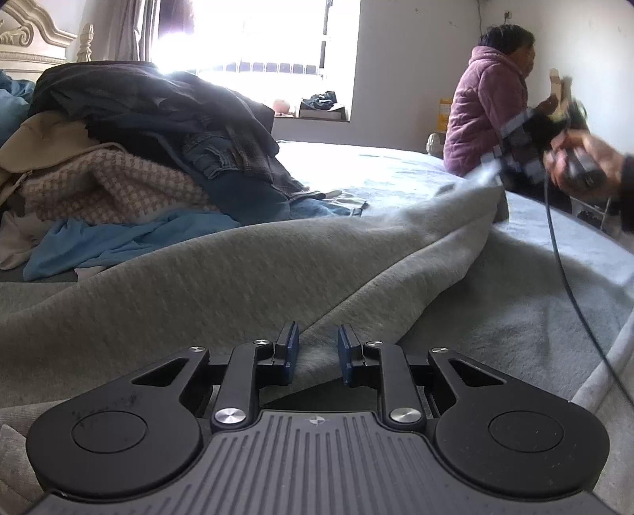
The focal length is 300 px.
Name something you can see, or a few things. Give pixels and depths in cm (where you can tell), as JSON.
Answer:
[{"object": "purple jacket", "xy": [487, 119], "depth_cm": 87.1}, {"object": "black cable", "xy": [564, 280]}, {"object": "carved headboard", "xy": [24, 40]}, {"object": "grey sweatshirt-like garment", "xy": [238, 277], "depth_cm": 16.8}]

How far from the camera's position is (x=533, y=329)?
0.642 ft

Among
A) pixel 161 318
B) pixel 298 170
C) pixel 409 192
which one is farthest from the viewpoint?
pixel 298 170

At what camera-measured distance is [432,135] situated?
4.890 ft

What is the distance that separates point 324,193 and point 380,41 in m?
2.04

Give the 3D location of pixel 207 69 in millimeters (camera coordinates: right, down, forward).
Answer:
(-1027, -1735, 2151)

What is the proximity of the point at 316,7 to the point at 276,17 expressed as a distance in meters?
0.39

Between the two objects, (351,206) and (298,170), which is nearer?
(351,206)

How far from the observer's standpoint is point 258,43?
2168 mm

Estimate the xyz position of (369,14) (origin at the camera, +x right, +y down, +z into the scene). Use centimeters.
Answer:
(37.3, -187.0, 164.8)

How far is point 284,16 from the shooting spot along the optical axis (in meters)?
2.05

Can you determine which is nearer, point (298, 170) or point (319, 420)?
point (319, 420)

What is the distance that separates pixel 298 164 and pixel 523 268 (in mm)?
612

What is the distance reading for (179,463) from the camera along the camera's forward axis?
43mm

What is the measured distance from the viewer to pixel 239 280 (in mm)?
167

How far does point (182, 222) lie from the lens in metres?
0.33

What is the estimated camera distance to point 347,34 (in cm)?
187.4

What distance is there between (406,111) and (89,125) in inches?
86.23
